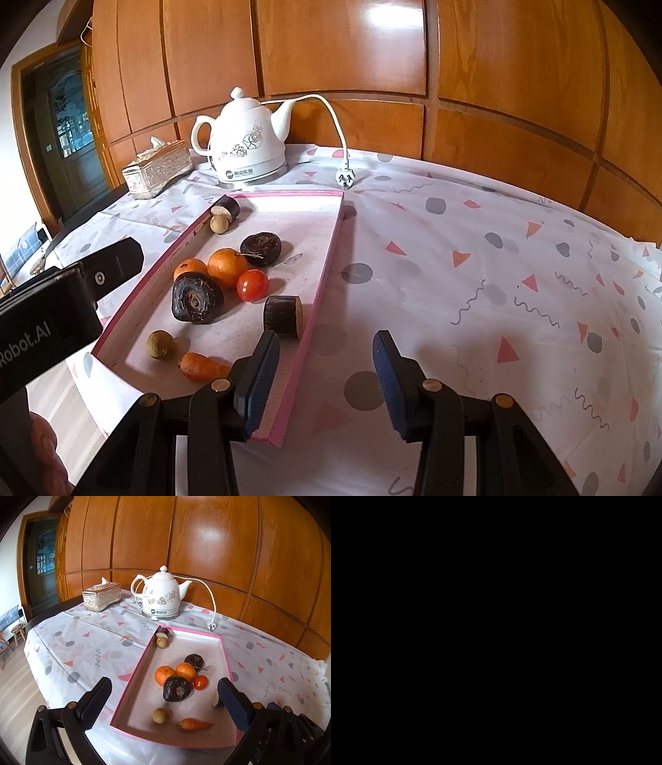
Question: Need depth of the red tomato at <200, 682> from the camera. Answer in a sentence.
Answer: Its depth is about 22.1 cm.

Question: How far back from the lens is the pink-rimmed tray at <135, 678>? Answer in a sentence.
Answer: The pink-rimmed tray at <135, 678> sits about 22.8 cm away.

Question: In this picture, how far from the camera is the small carrot at <193, 724>? Answer in a sentence.
Answer: That's 15.6 cm.

Question: In this picture, how far from the camera is the silver tissue box at <101, 597>? Tell me briefly.
Answer: Looks like 48.5 cm.

Question: From this vantage point, how far off is the white kettle at <161, 595>? Answer in a sentence.
Answer: Its depth is about 42.1 cm.

Question: pixel <246, 637> or pixel <88, 669> nearer to camera
Answer in a sentence.
Answer: The nearer one is pixel <88, 669>.

Question: I need to know: is pixel <167, 736> over 8 cm from the camera?
Answer: Yes.

Question: I'm trying to figure out if pixel <69, 638> or pixel <73, 569> is closer to the camera. Which? Answer in a sentence.
Answer: Pixel <69, 638> is closer to the camera.

